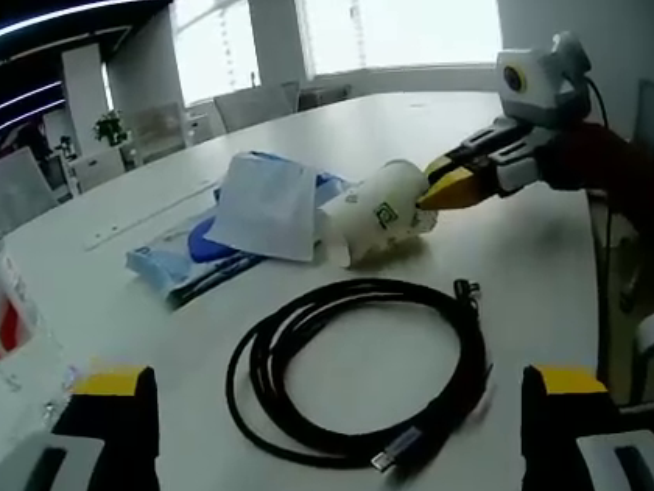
Prompt: Could you tell me how long the paper cup seen at (376, 212) is in the real world?
Response: about 94 mm

Prompt: 20 mm of clearance, enough for the paper cup seen at (376, 212)? Yes or no?
Response: no

